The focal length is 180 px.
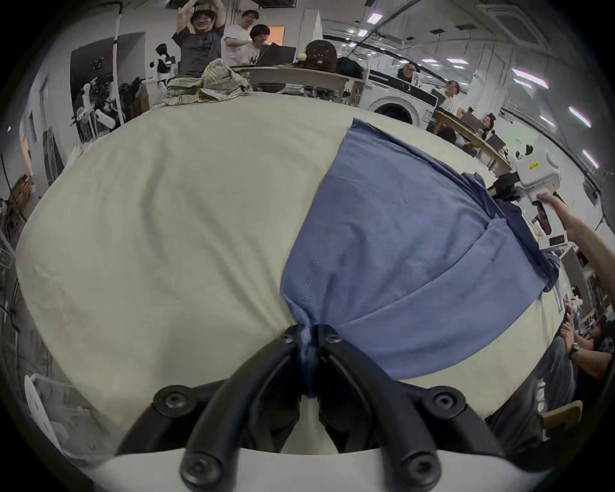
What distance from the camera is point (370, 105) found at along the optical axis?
102.9 centimetres

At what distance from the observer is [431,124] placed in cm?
104.0

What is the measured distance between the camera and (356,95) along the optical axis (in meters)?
1.023

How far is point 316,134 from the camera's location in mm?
280

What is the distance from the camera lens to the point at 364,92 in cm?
94.7

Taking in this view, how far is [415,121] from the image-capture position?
1.046 meters

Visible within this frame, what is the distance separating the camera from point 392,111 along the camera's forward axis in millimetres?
1050

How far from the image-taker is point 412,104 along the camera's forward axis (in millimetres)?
941

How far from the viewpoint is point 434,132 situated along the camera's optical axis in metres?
1.086

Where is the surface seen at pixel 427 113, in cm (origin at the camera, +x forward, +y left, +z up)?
(95.6, -92.6, 103.6)
